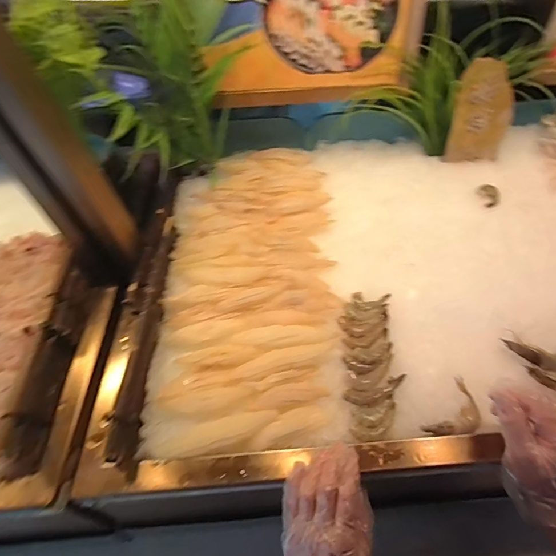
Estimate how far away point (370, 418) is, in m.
0.420
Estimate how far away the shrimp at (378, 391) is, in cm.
43.9
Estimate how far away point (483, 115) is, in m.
0.604
